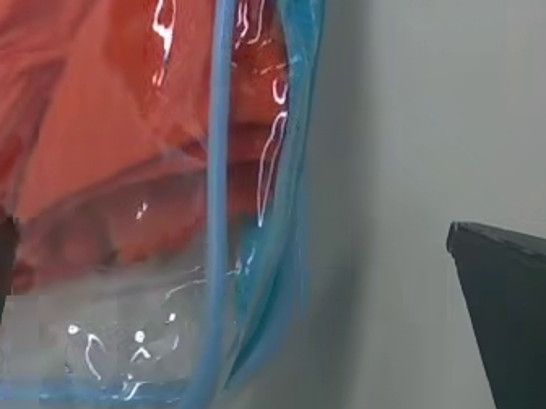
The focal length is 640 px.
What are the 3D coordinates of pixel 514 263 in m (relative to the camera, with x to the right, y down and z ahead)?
(0.032, 0.008, 0.089)

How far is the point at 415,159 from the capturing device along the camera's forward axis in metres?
0.13

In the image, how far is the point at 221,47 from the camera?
3.90 inches

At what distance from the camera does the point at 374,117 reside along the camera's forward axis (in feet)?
0.45

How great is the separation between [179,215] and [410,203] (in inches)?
1.87

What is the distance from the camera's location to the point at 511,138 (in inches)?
5.06

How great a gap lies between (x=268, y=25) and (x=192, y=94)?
2.0cm

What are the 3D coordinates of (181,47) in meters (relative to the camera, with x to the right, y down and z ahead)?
(-0.015, -0.026, 0.106)

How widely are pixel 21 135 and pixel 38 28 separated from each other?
20mm

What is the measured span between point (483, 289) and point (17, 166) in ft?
0.27

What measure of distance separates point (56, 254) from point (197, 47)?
4.8cm

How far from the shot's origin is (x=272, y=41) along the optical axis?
113 millimetres

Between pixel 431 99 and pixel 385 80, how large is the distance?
1.0 centimetres

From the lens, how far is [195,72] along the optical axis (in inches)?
4.15

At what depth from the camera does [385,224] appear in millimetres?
134

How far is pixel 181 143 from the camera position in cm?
10.6

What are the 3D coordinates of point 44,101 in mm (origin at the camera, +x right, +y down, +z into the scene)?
(-41, -19, 112)

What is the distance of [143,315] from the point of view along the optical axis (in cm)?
13.2
